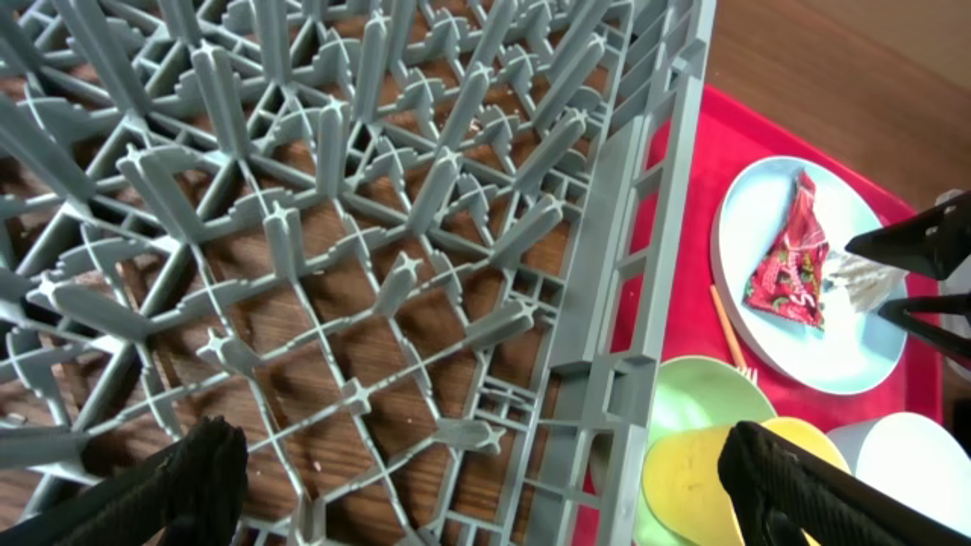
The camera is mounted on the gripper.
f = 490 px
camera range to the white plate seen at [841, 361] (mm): 363
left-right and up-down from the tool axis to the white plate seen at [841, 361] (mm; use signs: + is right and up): 265, -146
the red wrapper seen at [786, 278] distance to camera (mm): 357
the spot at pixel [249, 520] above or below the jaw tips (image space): below
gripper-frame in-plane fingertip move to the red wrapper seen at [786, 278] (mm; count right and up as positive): 220, -88
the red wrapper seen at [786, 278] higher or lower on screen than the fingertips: higher
